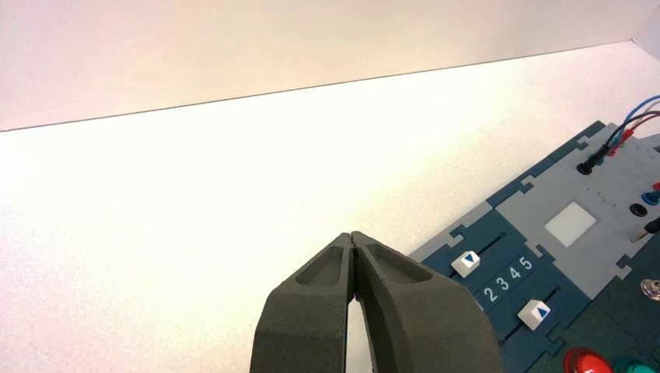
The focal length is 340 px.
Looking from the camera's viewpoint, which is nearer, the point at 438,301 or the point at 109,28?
the point at 438,301

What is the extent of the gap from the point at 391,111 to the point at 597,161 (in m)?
0.25

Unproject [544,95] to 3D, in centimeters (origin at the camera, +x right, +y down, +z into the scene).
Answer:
(34.3, -14.8, 53.2)

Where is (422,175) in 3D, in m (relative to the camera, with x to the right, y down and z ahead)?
(0.117, -0.016, 0.425)

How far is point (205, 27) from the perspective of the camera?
0.39 m

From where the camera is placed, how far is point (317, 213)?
0.39 m

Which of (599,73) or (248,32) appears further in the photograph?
(599,73)

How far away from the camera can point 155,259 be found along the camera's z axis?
343 mm

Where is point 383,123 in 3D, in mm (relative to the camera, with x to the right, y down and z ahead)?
(76, -90, 472)

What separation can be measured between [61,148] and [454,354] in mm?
501

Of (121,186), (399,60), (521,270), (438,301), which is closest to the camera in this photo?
(438,301)

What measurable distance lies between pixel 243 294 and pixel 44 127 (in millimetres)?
349

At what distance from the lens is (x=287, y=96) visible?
48.8cm

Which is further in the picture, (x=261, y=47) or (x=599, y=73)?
(x=599, y=73)

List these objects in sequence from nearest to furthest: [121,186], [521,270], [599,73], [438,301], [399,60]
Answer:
[438,301] < [521,270] < [121,186] < [399,60] < [599,73]

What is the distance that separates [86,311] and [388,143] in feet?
1.25

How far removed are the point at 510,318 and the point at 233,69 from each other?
0.41 meters

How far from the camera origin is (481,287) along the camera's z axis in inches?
10.21

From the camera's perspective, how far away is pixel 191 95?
0.45 meters

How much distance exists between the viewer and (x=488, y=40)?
53.2 centimetres

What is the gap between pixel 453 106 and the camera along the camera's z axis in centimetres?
50.1

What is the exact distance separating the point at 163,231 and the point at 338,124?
0.25 metres

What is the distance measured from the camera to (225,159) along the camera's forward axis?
16.46 inches
